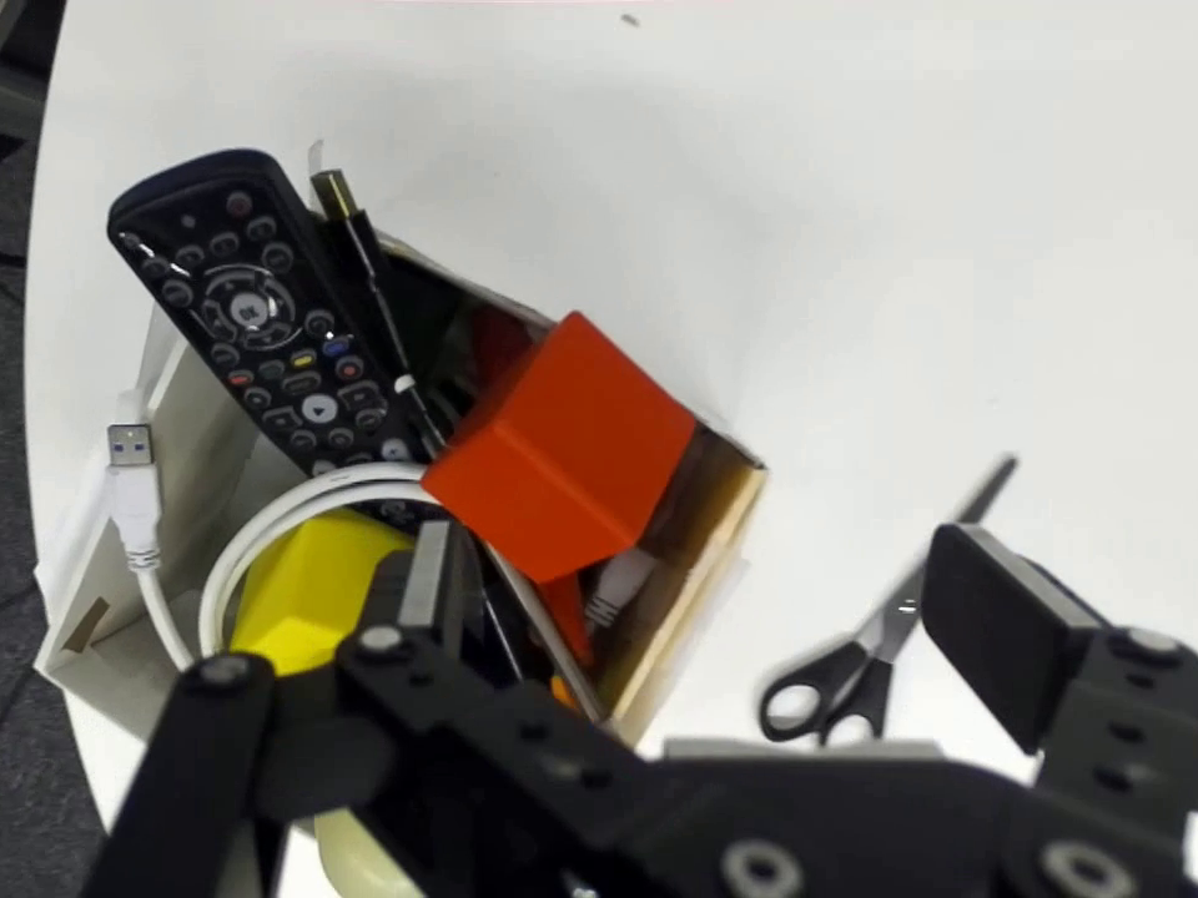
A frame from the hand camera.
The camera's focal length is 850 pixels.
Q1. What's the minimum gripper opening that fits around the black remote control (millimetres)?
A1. 47 mm.

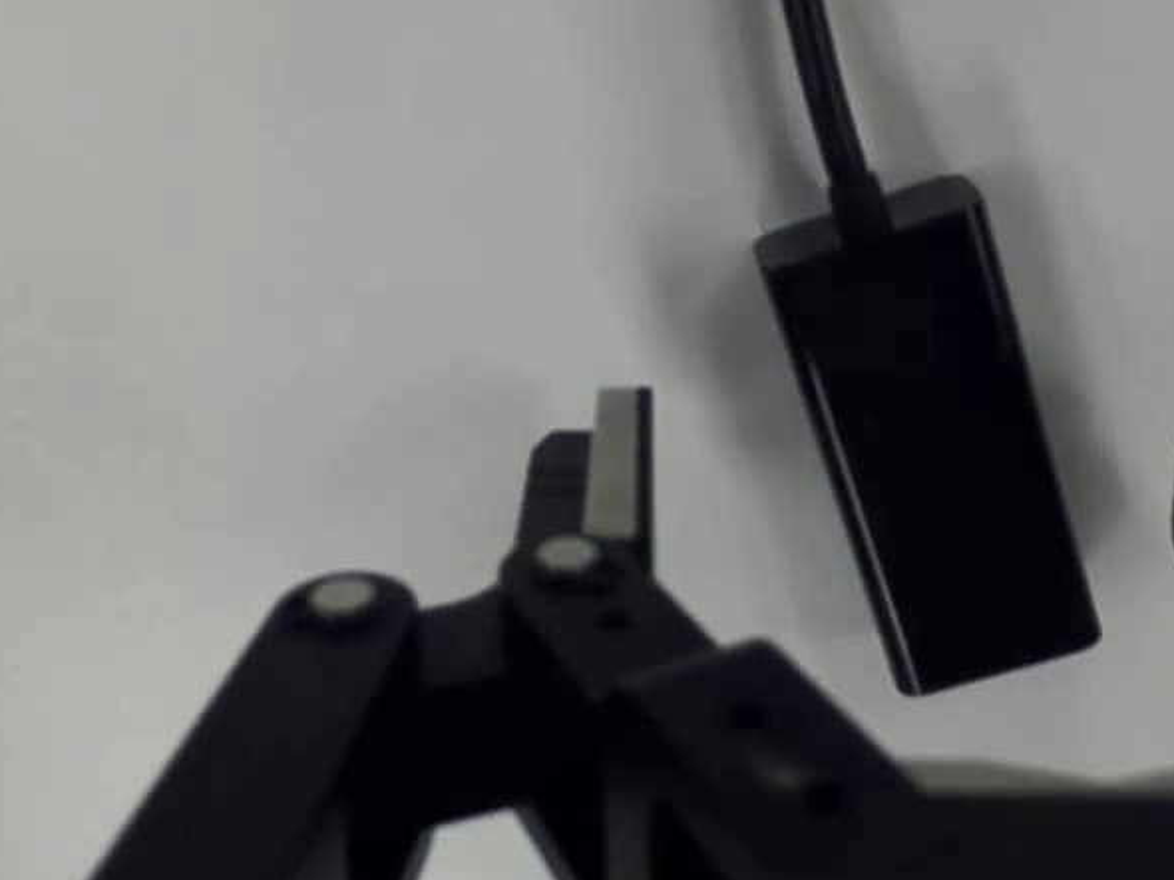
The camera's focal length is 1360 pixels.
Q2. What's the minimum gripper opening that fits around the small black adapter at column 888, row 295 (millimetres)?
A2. 26 mm.

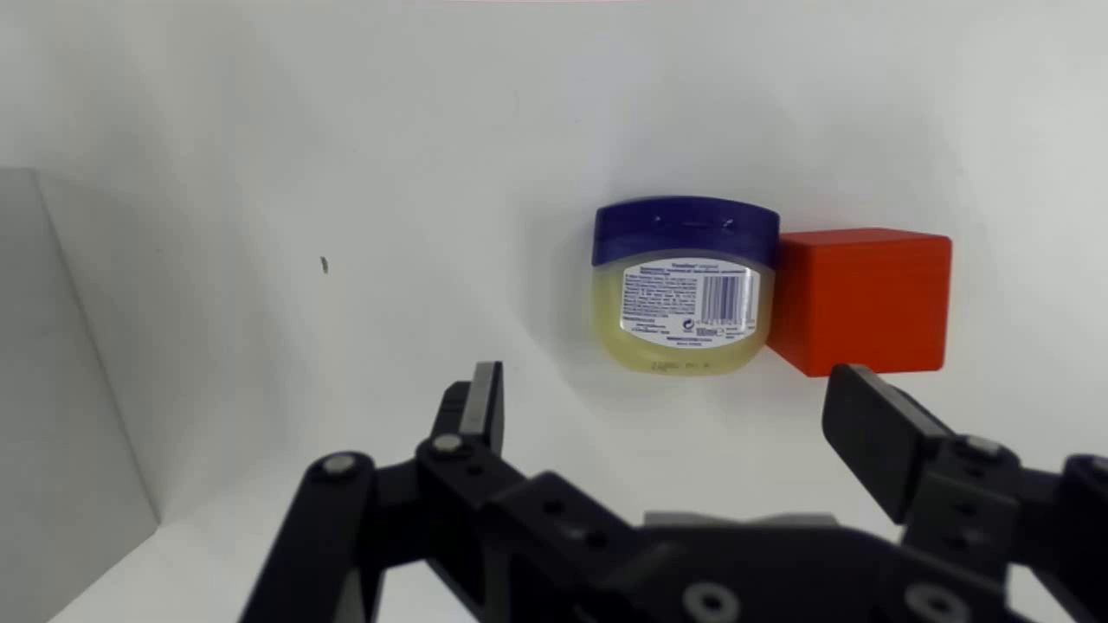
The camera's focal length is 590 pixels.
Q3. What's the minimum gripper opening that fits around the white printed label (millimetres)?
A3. 34 mm.

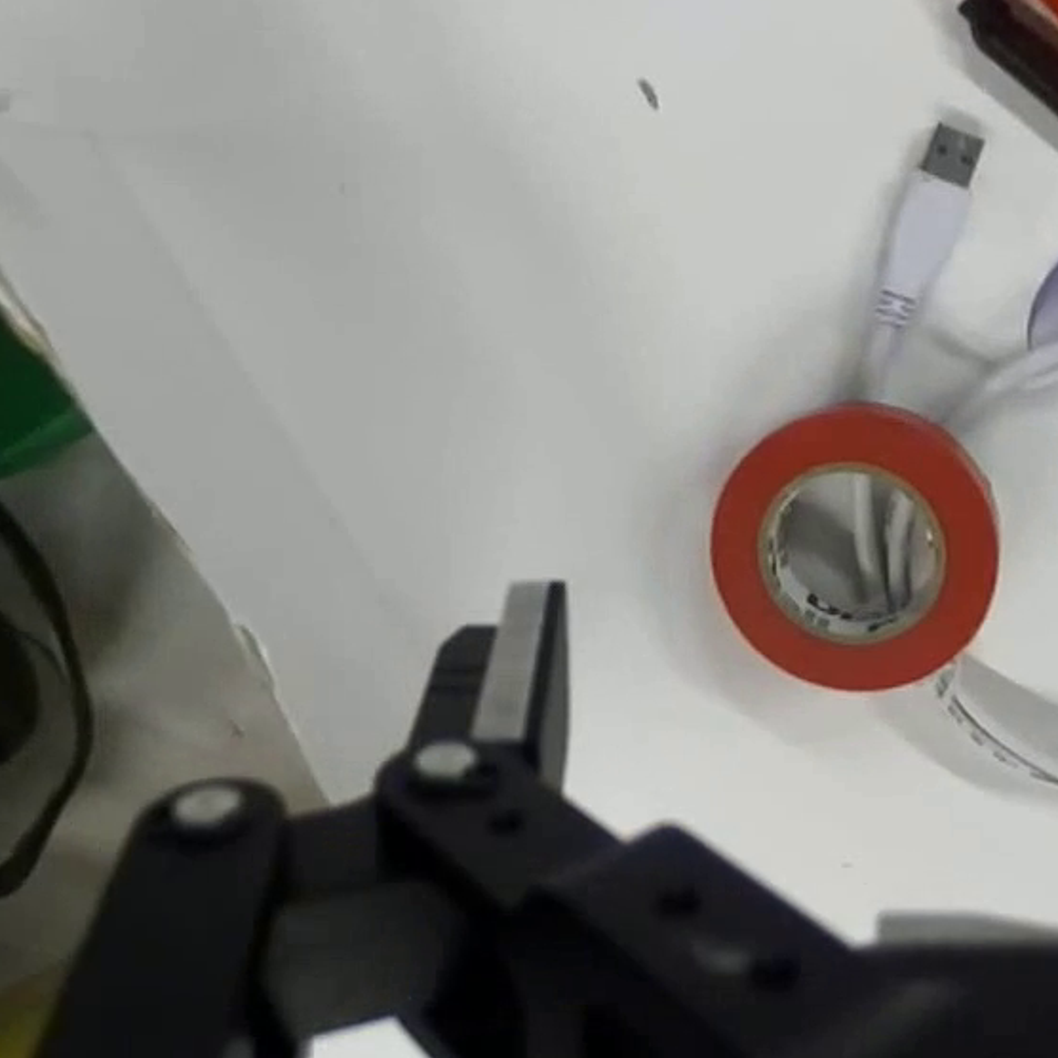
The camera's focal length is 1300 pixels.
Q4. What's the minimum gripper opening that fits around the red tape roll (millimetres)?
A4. 65 mm.

